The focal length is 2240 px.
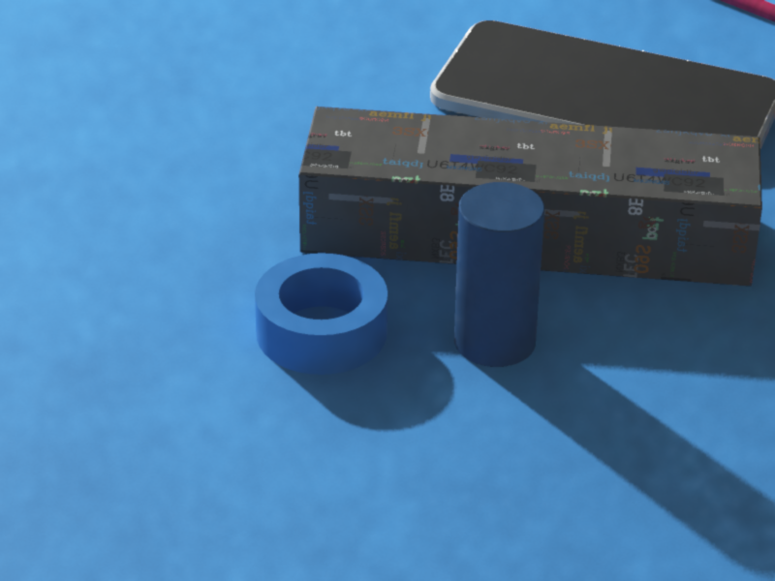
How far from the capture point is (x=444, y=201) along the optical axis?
0.87 meters

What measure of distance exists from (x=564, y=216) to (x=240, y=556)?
200 millimetres

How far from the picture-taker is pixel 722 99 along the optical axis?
3.189 ft

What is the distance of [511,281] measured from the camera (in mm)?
816

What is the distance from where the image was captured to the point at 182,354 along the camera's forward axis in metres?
0.84

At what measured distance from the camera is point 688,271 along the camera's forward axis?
879 mm

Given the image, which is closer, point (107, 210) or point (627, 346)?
point (627, 346)

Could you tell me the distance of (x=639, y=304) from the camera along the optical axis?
2.858 ft

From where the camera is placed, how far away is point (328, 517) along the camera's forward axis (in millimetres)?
776

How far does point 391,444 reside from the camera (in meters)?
0.81

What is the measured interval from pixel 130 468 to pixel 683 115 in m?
0.31

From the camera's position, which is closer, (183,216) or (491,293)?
(491,293)

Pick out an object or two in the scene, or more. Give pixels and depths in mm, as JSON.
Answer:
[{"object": "cylinder", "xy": [498, 273], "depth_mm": 813}]

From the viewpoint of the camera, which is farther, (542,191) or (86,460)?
(542,191)

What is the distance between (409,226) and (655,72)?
0.17m

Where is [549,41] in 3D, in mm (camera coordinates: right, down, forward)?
(73, -112, 1008)

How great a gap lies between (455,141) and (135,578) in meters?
0.24

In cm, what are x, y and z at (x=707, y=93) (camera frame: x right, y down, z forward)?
(13.9, -8.6, 97.5)
